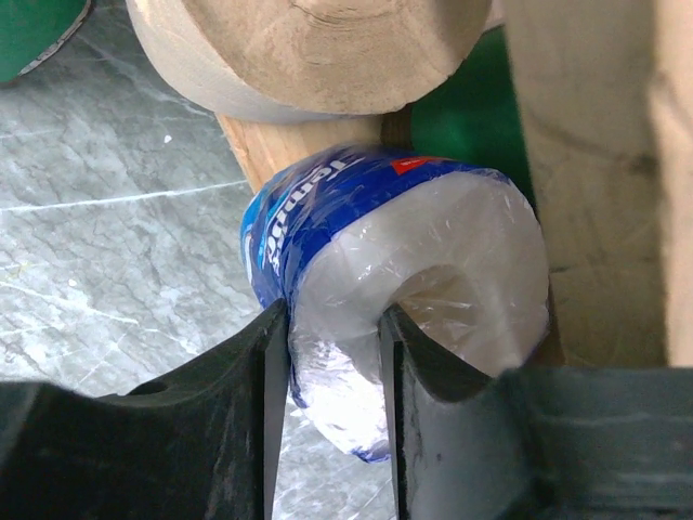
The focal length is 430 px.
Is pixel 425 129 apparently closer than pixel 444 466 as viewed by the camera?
No

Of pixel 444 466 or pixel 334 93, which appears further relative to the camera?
pixel 334 93

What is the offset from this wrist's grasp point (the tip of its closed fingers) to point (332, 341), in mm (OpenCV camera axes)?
(-4, 9, -19)

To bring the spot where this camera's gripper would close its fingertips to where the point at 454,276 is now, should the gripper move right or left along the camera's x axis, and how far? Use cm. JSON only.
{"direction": "right", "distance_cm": 3.4}

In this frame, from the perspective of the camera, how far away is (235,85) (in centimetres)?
12.0

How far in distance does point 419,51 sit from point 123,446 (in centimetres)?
13.2

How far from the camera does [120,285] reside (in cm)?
27.8

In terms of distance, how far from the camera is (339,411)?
0.138 m

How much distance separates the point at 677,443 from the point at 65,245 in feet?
0.996

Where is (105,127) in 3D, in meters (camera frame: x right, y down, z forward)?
(-0.148, -0.077, 0.250)

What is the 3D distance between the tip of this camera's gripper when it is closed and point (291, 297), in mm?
26

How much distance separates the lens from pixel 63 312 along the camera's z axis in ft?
0.877

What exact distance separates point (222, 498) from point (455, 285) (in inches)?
3.55

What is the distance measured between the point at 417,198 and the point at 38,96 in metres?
0.233

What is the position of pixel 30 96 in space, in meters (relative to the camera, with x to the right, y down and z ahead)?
(-0.178, -0.088, 0.232)

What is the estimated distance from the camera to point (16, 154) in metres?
0.236

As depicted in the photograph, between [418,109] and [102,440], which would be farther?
[418,109]

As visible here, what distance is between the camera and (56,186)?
248 mm

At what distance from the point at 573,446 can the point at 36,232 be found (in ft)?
0.984

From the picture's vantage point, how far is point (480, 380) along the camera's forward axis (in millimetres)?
80

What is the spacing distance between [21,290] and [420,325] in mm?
252

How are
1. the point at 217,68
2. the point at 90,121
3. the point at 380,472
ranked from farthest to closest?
the point at 380,472 → the point at 90,121 → the point at 217,68

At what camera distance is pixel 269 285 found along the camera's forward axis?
6.05 inches

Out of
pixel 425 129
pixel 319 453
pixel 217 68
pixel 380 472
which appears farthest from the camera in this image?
pixel 380 472

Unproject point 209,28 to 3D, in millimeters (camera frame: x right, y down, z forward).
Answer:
(-37, -57, 106)

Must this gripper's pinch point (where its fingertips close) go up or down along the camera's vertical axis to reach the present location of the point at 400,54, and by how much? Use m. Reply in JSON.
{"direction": "up", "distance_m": 0.080}

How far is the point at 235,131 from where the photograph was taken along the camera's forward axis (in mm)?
220
